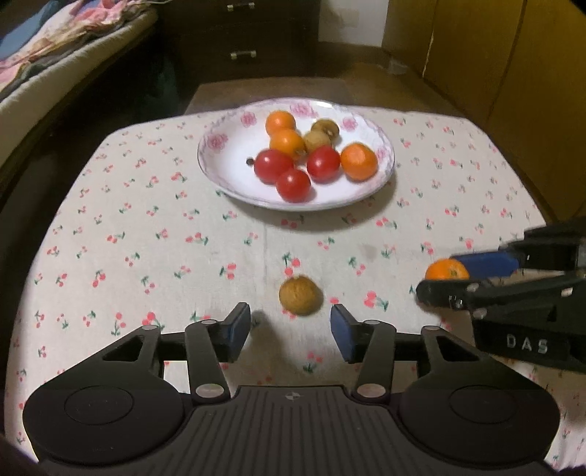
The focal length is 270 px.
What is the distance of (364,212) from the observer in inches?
9.26

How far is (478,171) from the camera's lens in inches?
10.99

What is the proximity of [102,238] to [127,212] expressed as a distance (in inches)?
1.42

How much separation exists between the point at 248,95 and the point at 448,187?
33.3 centimetres

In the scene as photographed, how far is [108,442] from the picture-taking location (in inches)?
1.39

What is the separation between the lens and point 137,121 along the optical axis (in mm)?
561

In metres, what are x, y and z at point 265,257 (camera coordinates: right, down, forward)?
(-0.020, 0.008, 0.206)

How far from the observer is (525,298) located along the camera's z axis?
0.287 ft

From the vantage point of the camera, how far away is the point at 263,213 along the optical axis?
0.232 m

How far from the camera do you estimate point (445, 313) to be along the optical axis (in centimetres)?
18.2

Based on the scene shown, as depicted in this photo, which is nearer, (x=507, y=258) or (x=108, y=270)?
(x=507, y=258)

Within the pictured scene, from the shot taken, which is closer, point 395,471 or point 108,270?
point 395,471

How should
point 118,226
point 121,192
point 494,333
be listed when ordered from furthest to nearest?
point 121,192 → point 118,226 → point 494,333

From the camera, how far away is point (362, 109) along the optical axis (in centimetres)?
33.5

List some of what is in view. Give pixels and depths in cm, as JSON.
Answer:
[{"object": "small brown longan", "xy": [300, 296], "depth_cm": 16.9}, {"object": "glossy white plate", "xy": [226, 161], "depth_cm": 25.3}]

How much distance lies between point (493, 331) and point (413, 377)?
0.081 meters

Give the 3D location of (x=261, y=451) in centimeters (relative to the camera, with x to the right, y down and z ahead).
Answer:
(-0.6, 3.9, 4.2)

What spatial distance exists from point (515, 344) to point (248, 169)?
24.9 cm
